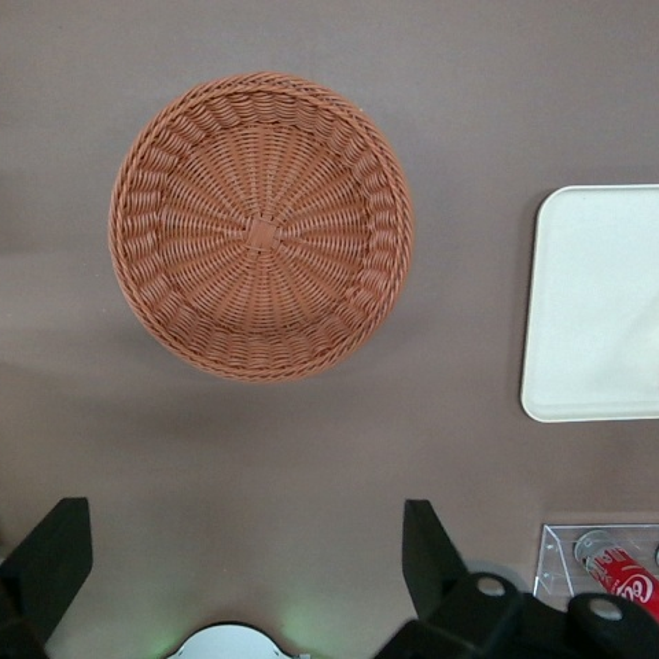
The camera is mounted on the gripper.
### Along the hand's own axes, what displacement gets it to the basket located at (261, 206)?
15 mm left / 120 mm up / 409 mm forward

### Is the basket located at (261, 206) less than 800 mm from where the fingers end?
yes

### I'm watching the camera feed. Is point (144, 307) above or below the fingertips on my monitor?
above

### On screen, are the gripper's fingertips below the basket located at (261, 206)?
yes

